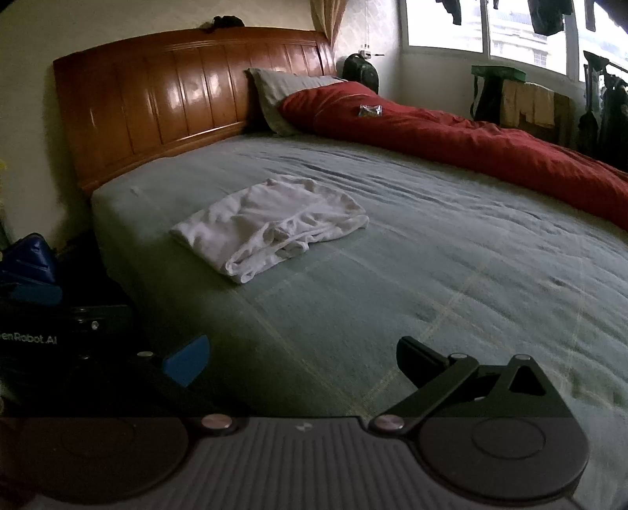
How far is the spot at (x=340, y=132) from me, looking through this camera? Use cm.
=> 94.1 cm, roughly.
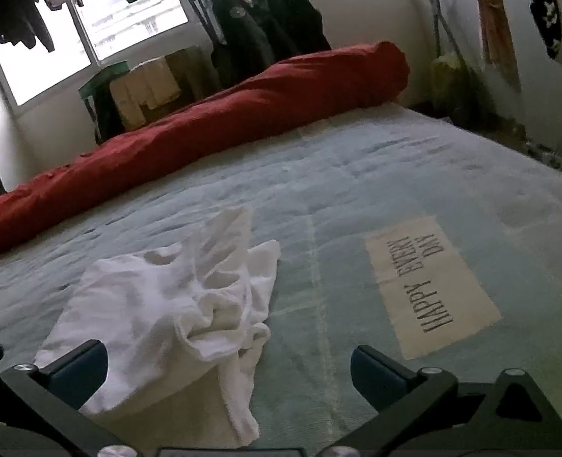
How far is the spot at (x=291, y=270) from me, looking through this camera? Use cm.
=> 35.5 cm, roughly.
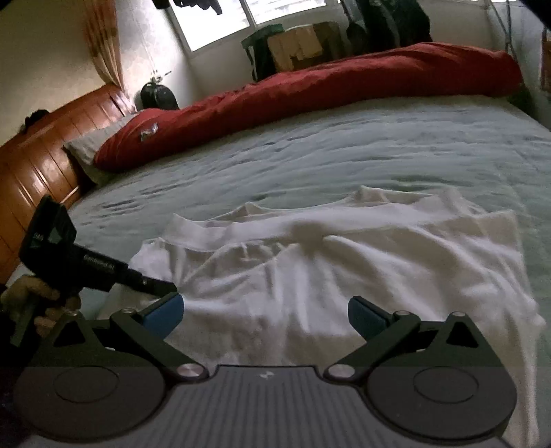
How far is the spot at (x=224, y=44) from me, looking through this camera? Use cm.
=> 191.9 cm, roughly.
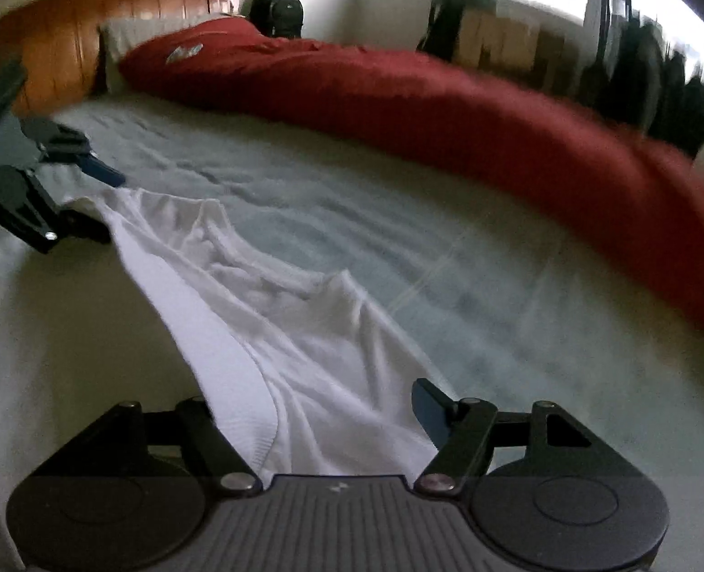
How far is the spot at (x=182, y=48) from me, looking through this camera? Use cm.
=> 66.8 cm, roughly.
